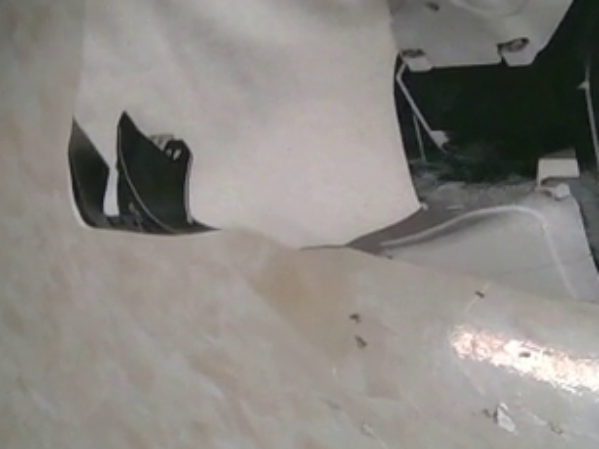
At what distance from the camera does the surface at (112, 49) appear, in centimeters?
27.0 cm
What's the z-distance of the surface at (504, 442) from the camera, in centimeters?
22.8 cm
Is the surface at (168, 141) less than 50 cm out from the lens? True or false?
true
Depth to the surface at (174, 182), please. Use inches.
9.2 in
